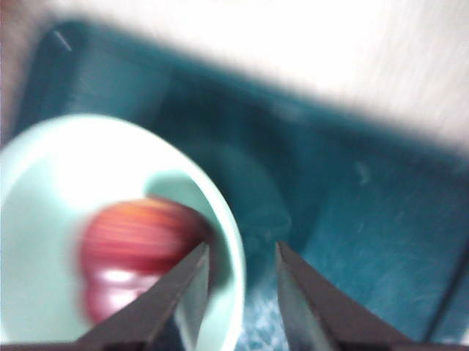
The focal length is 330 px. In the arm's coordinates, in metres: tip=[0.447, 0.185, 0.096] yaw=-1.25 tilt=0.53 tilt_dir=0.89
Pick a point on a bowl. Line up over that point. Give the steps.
Bowl: pixel (74, 164)
Spot straight below the gripper: (272, 236)
Gap right in the image ≈ -0.089 m
Gap up in the image ≈ 0.036 m
Image right, in the arm's axes = (cos(yaw), sin(yaw)) = (cos(-1.25), sin(-1.25)) = (0.315, -0.949)
Image up, in the arm's axes = (-sin(yaw), cos(yaw)) = (0.949, 0.315)
Move = gap right × image right + gap up × image up = -0.089 × (0.315, -0.949) + 0.036 × (0.949, 0.315) = (0.006, 0.096) m
Goal = tip + move = (0.447, 0.185) + (0.006, 0.096) = (0.453, 0.281) m
Length of the move = √(0.006² + 0.096²) = 0.096 m
Lined up already (within 0.02 m)? 0.096 ≥ 0.02, so no
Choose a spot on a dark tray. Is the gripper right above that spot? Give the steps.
Dark tray: pixel (365, 199)
Spot straight below the gripper: (272, 236)
Gap right in the image ≈ 0.047 m
Gap up in the image ≈ 0.021 m
Image right, in the arm's axes = (cos(yaw), sin(yaw)) = (cos(-1.25), sin(-1.25)) = (0.315, -0.949)
Image up, in the arm's axes = (-sin(yaw), cos(yaw)) = (0.949, 0.315)
Move = gap right × image right + gap up × image up = 0.047 × (0.315, -0.949) + 0.021 × (0.949, 0.315) = (0.035, -0.038) m
Goal = tip + move = (0.447, 0.185) + (0.035, -0.038) = (0.482, 0.147) m
Length of the move = √(0.035² + (-0.038)²) = 0.052 m
Lined up (within 0.02 m)? 0.052 ≥ 0.02, so no
